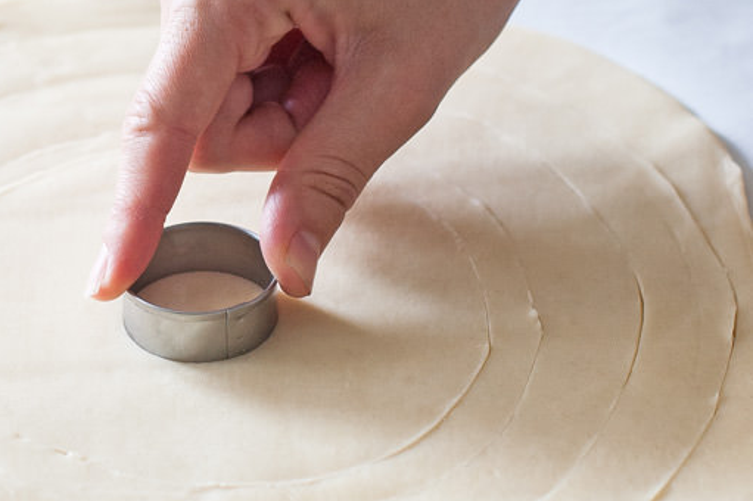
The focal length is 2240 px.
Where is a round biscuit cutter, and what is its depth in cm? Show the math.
Pixel: (202, 323)
Edge pixels: (151, 352), (257, 237)
Size in pixels = √((257 − 151)² + (352 − 237)²) = 156 px
Physical size ≈ 4.4 cm
Depth = focal length × physical size ÷ size in pixels = 2240 × 4.4 ÷ 156 = 63.2 cm
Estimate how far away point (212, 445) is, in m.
0.607
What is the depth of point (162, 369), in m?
0.631
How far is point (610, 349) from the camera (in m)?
0.636
